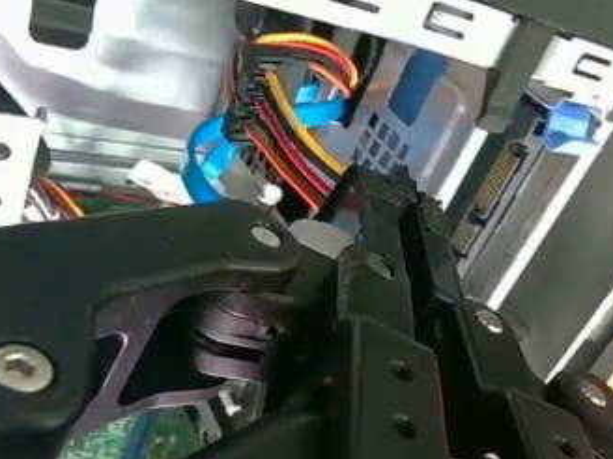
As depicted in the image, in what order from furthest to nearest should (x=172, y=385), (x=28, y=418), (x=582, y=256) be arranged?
(x=582, y=256) → (x=172, y=385) → (x=28, y=418)

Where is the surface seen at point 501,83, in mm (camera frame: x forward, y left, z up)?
(161, -42, 32)

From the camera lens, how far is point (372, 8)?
0.443 ft

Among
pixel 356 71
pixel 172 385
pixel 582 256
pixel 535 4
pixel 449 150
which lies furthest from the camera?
pixel 582 256

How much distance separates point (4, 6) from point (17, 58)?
0.02 m

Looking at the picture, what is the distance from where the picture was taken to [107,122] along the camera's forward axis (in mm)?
317

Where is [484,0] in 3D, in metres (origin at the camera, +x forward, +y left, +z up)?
(0.143, -0.034, 0.044)

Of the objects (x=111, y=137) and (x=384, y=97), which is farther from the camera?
(x=111, y=137)

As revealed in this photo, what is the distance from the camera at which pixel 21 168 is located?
131 millimetres

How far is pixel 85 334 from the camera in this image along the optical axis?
78 millimetres

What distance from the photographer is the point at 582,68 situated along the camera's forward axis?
0.17 meters

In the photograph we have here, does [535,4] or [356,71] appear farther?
[356,71]

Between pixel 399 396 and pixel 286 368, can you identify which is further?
pixel 286 368

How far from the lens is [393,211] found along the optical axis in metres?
0.15

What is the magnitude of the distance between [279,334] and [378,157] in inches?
5.14

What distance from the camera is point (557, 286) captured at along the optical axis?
277 mm

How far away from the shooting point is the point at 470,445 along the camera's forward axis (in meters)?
0.10

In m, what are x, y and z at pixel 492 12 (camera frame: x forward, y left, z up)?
(0.147, -0.037, 0.043)

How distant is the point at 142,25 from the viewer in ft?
0.98

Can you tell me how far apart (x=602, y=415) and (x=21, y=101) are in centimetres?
25.6

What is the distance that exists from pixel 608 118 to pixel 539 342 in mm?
104

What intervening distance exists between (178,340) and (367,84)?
153 mm
